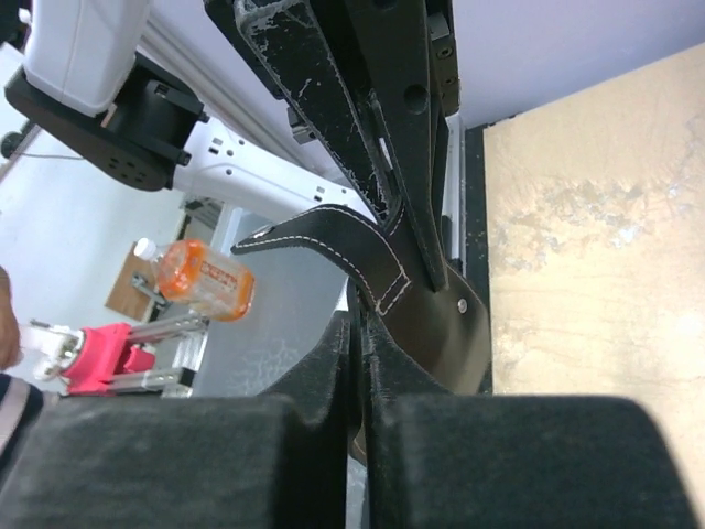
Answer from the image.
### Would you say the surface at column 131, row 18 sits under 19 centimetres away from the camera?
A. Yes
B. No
B.

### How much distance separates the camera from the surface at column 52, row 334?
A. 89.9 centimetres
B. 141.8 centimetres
A.

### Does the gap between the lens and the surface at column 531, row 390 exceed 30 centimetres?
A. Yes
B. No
A.

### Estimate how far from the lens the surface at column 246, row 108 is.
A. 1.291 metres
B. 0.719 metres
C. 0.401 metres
B.

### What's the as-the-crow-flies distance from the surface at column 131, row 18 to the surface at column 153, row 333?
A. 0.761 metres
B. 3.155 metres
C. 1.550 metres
A.

